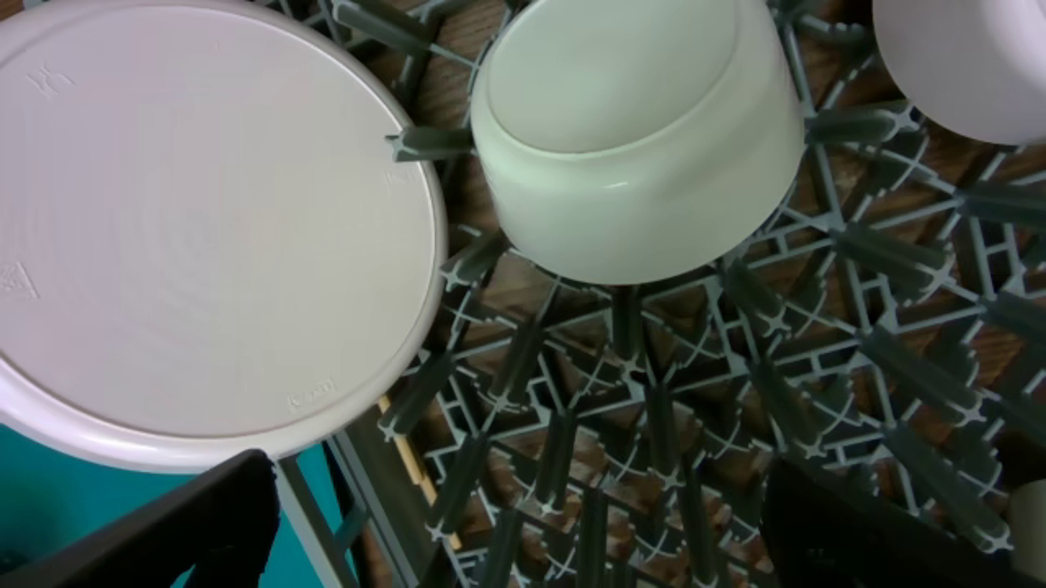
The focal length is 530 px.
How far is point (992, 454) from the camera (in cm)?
26.3
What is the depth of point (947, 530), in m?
0.279
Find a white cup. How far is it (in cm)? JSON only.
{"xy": [638, 116], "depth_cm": 15.7}
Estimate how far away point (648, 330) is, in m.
0.289
